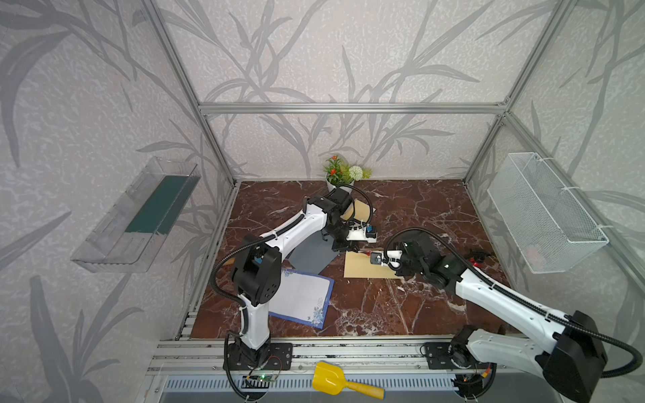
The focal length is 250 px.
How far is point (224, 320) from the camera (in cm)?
82.0
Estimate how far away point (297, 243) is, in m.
0.577
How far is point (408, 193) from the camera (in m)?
1.178
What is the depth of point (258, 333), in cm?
61.3
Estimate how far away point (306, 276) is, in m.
0.908
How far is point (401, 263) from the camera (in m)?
0.707
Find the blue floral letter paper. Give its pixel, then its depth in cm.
(304, 298), 85.9 cm
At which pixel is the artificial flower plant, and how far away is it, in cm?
(336, 170), 104.4 cm
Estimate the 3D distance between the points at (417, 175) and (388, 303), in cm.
67.8
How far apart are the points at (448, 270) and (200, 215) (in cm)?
94.0
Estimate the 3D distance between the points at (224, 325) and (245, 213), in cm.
46.5
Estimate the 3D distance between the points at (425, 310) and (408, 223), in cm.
35.6
